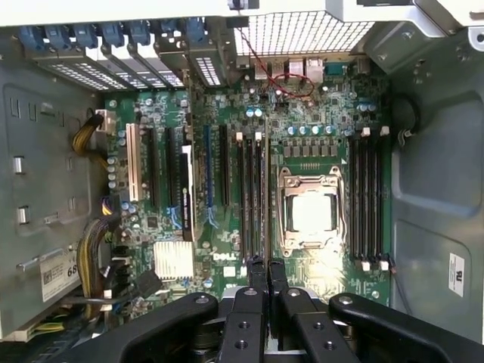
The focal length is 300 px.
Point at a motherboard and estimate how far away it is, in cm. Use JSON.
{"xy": [225, 177], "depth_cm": 33.8}
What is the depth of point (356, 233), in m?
0.34
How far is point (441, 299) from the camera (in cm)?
25.3
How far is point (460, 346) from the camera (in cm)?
7.4
